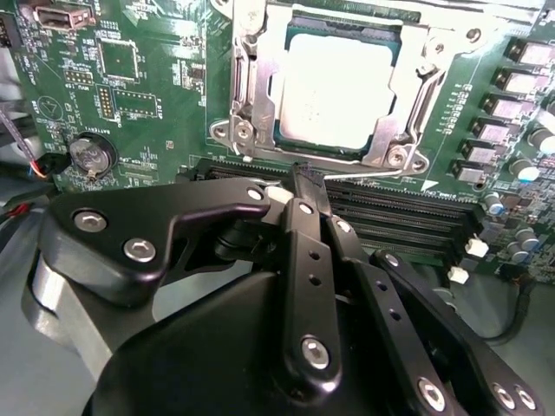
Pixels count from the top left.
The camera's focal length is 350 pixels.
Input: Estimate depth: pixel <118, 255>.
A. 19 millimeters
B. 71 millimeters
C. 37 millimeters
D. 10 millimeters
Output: B
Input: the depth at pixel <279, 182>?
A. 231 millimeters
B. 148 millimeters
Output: B
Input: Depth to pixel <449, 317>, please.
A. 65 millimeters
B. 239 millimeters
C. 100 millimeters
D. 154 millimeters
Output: C
